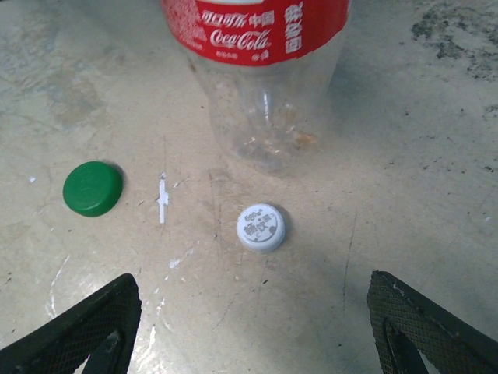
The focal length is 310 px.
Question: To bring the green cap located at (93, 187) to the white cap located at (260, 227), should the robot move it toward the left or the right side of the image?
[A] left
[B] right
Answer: [B]

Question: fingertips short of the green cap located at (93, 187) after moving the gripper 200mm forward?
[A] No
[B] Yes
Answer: [A]

